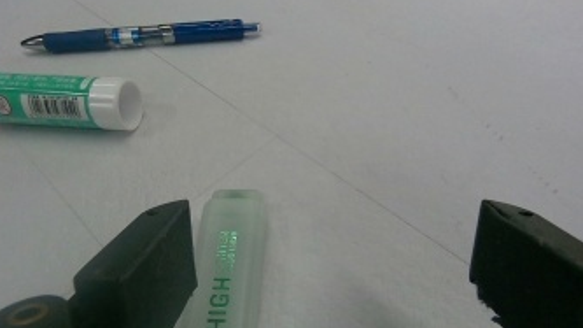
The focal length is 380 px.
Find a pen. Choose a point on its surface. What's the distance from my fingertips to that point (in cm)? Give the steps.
Where the fingertips would meet: pixel (328, 230), depth ≈ 11.2 cm
Pen: pixel (168, 34), depth ≈ 23.3 cm
Ahead = object depth − fingertip depth = 23.3 − 11.2 = 12.1 cm
Right of the fingertips ≈ -8.8 cm
Down from the fingertips ≈ -11.2 cm
Total distance = √(ahead² + right² + down²) = √(12.1² + (-8.8)² + (-11.2)²) = 18.7 cm
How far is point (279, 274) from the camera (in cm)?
14.3
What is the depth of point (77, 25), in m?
0.258
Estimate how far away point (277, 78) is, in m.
0.214
